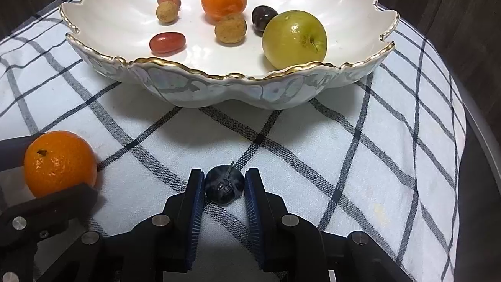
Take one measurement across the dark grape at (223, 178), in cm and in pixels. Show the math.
Physical size ≈ 2.2 cm
Endpoints: (222, 164), (226, 205)
Size in the image = √((226 - 222)² + (205 - 164)²) = 41 px
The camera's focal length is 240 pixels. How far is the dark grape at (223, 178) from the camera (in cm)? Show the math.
Depth = focal length · physical size / size in the image = 240 · 2.2 / 41 = 12.9 cm
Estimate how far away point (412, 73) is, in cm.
19.4
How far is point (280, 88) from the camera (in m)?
0.101
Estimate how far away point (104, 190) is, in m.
0.122
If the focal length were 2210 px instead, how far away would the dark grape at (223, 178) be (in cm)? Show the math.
Depth = focal length · physical size / size in the image = 2210 · 2.2 / 41 = 118.6 cm
